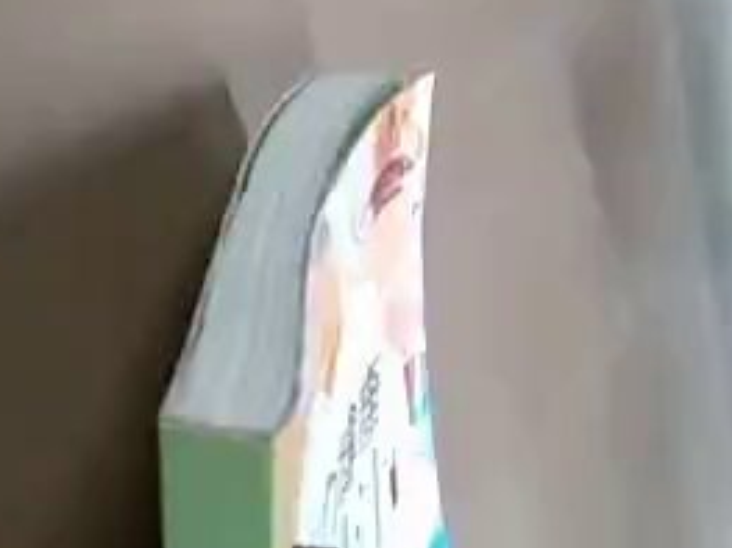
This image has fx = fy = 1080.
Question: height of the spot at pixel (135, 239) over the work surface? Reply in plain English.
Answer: It's 0 mm up.

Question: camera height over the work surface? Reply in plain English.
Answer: It's 156 mm up.

